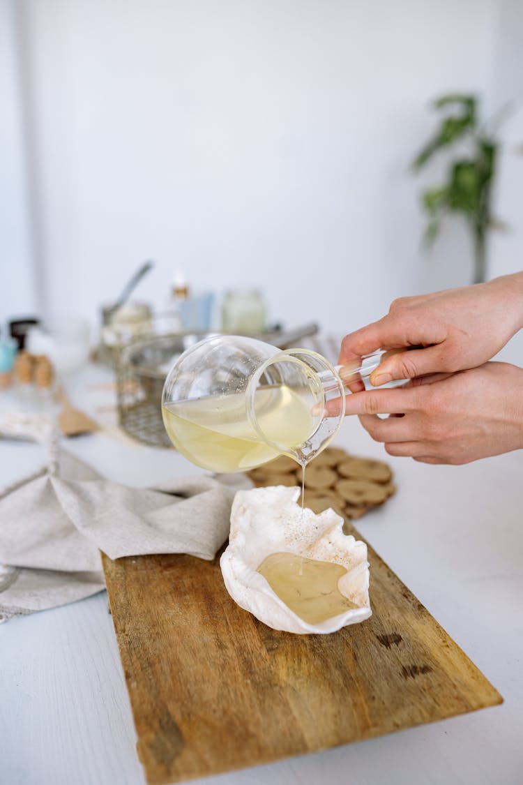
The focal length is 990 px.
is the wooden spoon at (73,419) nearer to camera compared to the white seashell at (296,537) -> no
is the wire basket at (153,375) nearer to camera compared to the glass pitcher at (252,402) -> no
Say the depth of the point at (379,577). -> 83.7cm
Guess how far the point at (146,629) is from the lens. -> 78.9cm
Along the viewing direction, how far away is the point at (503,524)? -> 95.3cm
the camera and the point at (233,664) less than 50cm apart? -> no
